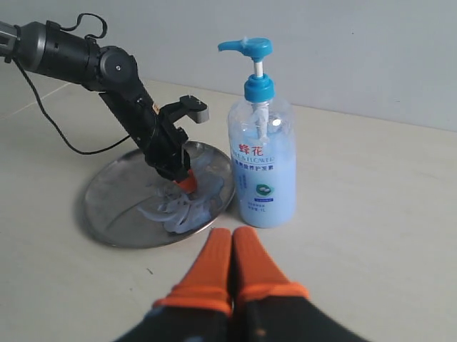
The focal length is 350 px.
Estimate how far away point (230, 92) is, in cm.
84.9
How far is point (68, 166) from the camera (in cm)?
69.0
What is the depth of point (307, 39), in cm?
67.7
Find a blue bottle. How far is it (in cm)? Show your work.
Location: (260, 119)
Edges: (229, 136), (292, 128)
Span in the image = sqrt((292 - 229)^2 + (136 - 128)^2) = 64 px
Real span: about 8.0 cm
Depth = focal length * real span / span in the image = 350 * 8.0 / 64 = 43.8 cm
